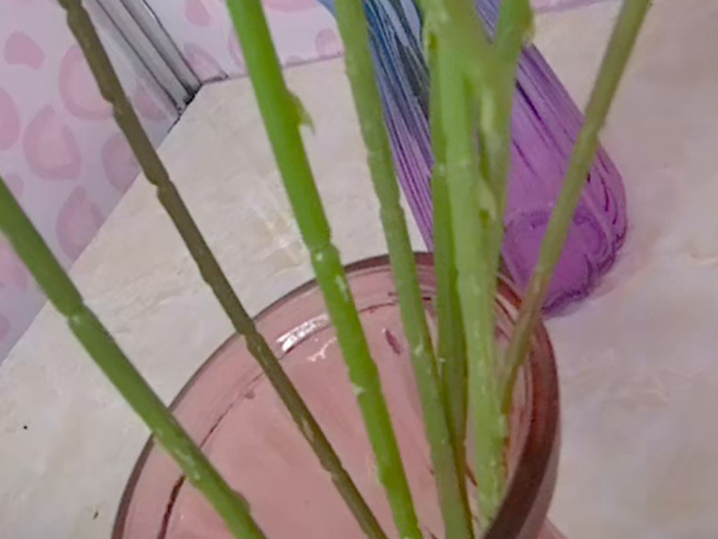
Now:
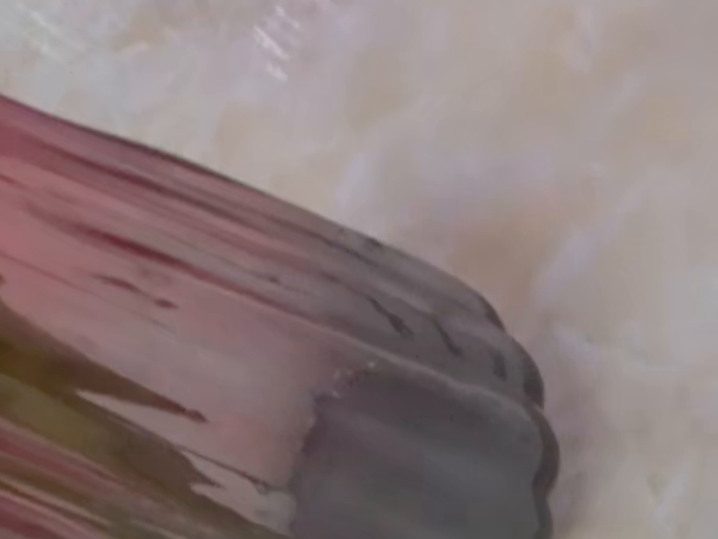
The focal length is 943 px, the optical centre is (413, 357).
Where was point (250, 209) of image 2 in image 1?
out of view
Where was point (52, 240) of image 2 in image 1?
out of view
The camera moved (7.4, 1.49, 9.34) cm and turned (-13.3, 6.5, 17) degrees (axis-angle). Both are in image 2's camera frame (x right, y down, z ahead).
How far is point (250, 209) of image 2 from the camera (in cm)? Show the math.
Match in image 1: out of view, so can't triangulate
Estimated depth ≈ 16.4 cm
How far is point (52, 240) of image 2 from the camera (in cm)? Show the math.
Match in image 1: out of view, so can't triangulate
Estimated depth ≈ 13.4 cm
